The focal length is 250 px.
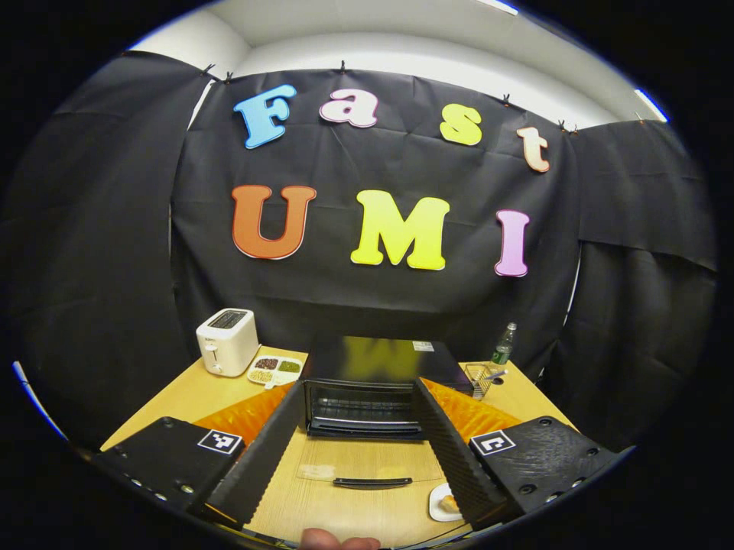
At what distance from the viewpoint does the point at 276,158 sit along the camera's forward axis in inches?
29.68

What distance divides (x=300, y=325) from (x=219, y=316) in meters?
0.287

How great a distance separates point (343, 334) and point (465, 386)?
0.523 metres

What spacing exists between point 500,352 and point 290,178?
0.947 m

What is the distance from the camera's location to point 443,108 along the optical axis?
724mm

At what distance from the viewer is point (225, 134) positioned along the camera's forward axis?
0.686 metres

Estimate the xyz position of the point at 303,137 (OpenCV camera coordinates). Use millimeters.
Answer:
(-232, -575, 745)

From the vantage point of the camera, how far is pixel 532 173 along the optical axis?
0.748 m

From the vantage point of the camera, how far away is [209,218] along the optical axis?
73.0 centimetres

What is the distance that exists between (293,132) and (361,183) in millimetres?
362

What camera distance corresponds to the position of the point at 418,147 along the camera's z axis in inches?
30.11

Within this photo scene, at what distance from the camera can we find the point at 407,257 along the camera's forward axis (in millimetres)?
811

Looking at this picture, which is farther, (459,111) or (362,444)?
(459,111)

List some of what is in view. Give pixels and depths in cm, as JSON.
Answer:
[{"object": "electric oven", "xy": [366, 386], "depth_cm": 36.3}, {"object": "divided snack dish", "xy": [274, 370], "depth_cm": 59.7}, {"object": "white toaster", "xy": [227, 342], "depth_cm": 51.8}]

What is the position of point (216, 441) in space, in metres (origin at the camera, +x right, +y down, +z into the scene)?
(-0.055, 0.068, 0.056)

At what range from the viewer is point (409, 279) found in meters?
0.815

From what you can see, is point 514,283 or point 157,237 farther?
point 514,283

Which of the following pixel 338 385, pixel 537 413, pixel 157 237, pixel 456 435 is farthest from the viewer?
pixel 157 237
